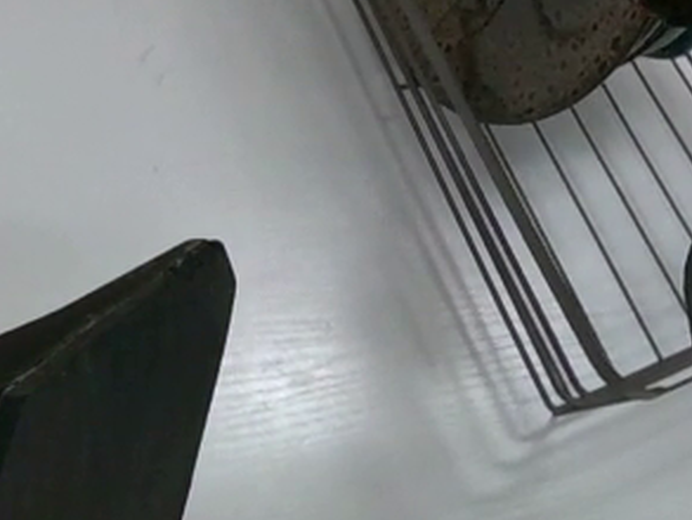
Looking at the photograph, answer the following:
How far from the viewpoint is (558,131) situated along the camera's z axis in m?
0.54

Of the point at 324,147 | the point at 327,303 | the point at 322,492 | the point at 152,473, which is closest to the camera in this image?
the point at 152,473

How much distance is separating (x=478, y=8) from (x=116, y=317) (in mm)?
395

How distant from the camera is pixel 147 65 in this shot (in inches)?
19.68

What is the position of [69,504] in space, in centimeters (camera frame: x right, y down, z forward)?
(-2.8, 2.5, 10.3)

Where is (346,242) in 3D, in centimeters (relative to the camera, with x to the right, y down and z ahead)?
(0.1, -1.0, 48.4)

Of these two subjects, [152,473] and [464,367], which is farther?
[464,367]

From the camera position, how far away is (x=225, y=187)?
482 mm

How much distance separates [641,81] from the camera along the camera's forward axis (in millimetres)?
574

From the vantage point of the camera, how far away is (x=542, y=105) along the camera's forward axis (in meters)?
0.45

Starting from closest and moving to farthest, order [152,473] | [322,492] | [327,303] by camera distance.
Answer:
[152,473] → [322,492] → [327,303]

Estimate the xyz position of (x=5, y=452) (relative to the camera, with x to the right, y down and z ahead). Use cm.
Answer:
(-3.0, 1.7, 9.0)

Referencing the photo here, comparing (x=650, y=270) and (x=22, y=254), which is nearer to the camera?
(x=22, y=254)

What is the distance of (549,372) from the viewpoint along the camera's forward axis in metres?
0.47

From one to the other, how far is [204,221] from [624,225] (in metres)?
0.24

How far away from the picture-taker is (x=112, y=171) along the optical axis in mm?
472

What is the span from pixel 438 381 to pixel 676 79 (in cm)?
27.5

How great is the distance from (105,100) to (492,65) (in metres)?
0.20

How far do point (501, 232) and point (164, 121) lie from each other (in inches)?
7.24

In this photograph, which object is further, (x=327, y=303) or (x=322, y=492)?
(x=327, y=303)

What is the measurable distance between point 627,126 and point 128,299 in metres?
0.49

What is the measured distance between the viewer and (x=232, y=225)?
0.47m

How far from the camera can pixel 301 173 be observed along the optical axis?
0.49m
